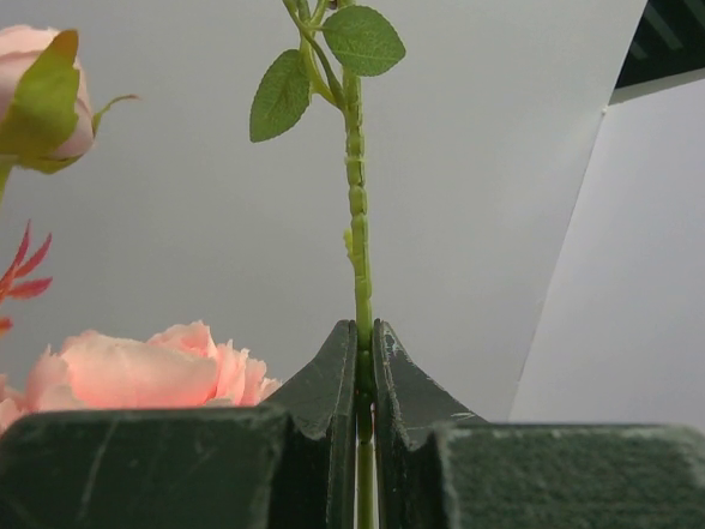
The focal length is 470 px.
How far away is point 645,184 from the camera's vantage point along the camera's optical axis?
0.571 metres

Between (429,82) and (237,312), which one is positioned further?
(429,82)

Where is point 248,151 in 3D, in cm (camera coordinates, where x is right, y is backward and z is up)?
(-9.3, -42.9, 10.1)

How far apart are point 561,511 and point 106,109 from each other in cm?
41.6

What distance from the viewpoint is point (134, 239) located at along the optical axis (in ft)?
1.275

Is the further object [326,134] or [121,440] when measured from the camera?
[326,134]

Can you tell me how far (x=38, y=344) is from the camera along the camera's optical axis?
0.362 meters

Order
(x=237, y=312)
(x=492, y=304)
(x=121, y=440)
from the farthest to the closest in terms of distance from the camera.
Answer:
1. (x=492, y=304)
2. (x=237, y=312)
3. (x=121, y=440)

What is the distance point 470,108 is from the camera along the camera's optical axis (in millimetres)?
547

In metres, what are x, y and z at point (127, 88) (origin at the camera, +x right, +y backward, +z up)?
(-0.177, -0.377, 0.139)

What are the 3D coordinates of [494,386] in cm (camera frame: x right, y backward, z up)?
(18.4, -60.0, -15.8)

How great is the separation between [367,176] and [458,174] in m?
0.124

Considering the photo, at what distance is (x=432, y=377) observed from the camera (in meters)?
0.551

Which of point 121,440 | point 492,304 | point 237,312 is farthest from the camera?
point 492,304

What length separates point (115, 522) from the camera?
0.030 m

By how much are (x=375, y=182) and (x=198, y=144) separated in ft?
0.587

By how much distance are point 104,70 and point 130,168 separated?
0.075 metres

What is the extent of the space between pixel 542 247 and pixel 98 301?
52.3 centimetres

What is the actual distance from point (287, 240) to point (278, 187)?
0.050m

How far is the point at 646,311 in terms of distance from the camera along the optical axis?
512mm

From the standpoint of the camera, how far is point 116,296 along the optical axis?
38.6 cm

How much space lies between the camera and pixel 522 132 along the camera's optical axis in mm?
592

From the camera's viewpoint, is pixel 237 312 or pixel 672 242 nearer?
pixel 237 312
